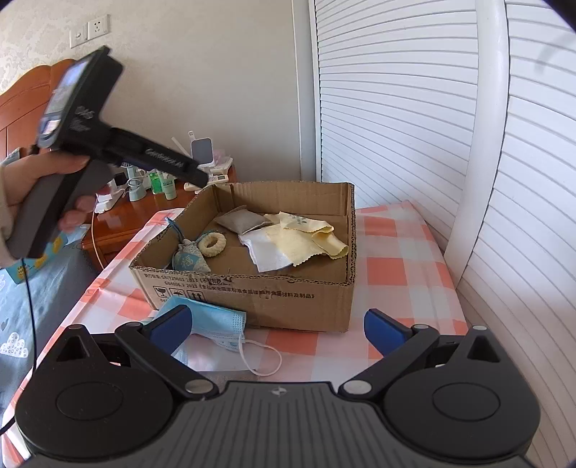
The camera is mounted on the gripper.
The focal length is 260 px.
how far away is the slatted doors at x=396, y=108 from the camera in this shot 46.6 cm, roughly.
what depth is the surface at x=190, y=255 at Roughly 35.5 cm from the viewpoint.
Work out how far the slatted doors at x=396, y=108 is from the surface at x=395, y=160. Around 11.7 cm, point to point.
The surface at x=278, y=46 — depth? 77.9 cm from the camera.
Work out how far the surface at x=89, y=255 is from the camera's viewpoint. Around 63.0 cm.
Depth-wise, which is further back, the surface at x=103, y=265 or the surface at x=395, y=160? The surface at x=103, y=265.
